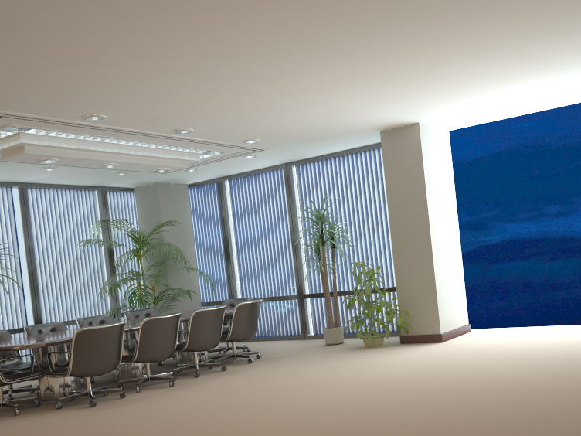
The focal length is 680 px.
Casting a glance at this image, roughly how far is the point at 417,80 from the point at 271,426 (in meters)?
3.94

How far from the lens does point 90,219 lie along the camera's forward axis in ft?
39.3

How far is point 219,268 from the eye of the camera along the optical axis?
1286 centimetres

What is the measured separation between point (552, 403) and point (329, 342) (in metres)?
5.51

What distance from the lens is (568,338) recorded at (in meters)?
8.41

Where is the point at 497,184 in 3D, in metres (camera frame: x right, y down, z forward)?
(10.41, -1.66, 34.62)

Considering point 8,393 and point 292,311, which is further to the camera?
point 292,311

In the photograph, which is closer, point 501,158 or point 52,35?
point 52,35

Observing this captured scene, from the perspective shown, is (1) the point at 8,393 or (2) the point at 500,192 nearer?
(1) the point at 8,393

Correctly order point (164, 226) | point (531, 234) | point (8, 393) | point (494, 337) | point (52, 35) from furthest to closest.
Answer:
point (531, 234), point (164, 226), point (494, 337), point (8, 393), point (52, 35)

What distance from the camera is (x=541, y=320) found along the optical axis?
33709mm

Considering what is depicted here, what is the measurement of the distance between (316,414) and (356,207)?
19.6ft

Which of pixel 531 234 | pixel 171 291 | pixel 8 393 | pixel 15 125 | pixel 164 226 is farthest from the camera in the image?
pixel 531 234

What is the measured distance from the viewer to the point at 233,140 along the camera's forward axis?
9334mm

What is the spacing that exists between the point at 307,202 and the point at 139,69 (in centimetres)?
611

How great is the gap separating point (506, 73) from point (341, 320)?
17.3 feet

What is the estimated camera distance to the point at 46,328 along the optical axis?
9.25m

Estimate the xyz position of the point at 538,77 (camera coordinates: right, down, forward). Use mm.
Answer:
(2739, -1538, 7713)

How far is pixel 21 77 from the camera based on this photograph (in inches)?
227

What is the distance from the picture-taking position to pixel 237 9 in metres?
4.84

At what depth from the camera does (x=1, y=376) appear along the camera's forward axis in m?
7.03

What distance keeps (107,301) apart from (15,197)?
94.2 inches

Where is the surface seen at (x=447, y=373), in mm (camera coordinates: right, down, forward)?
(1604, 1585, 6821)
